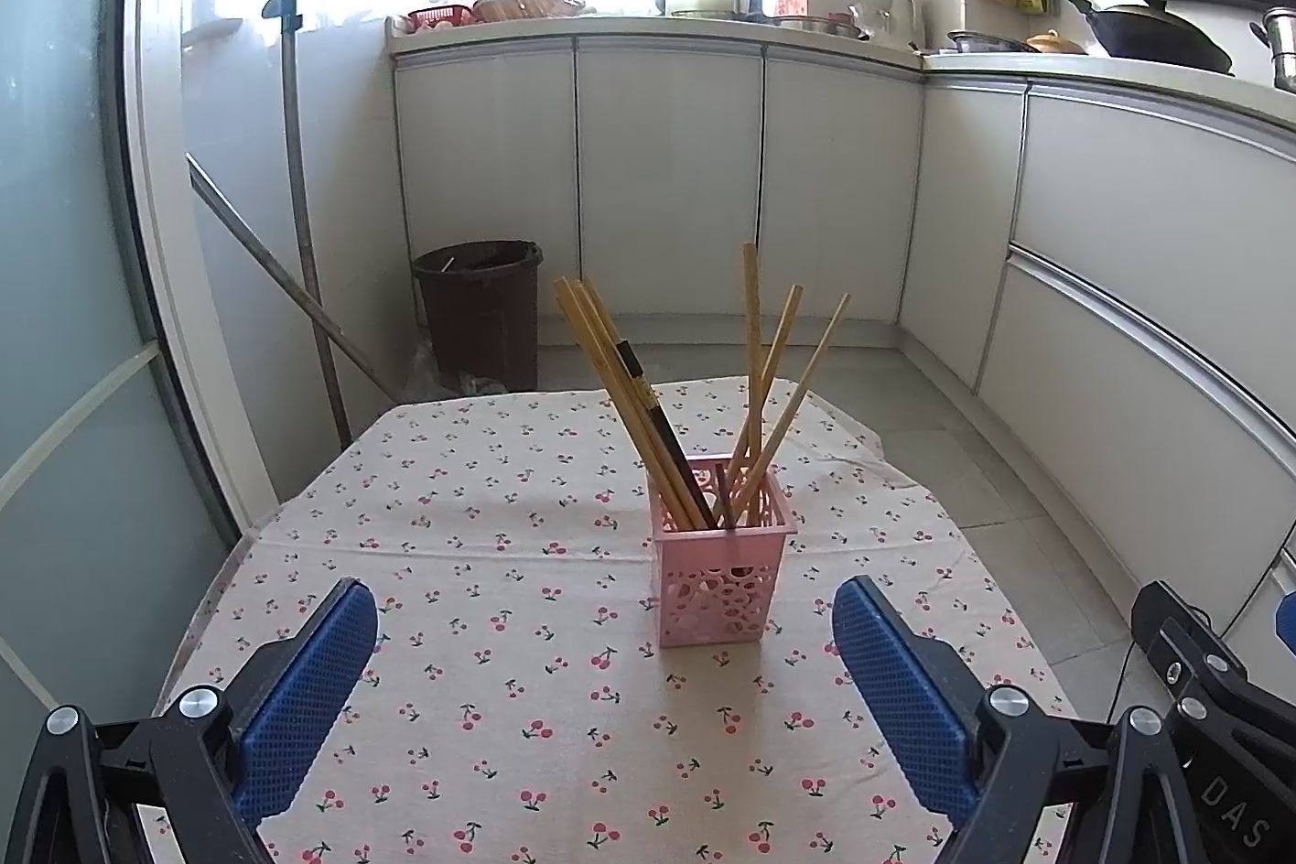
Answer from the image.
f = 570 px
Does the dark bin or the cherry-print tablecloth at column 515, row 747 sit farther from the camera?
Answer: The dark bin.
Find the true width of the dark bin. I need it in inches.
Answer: Approximately 8.6 in.
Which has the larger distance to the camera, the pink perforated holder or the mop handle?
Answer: The mop handle.
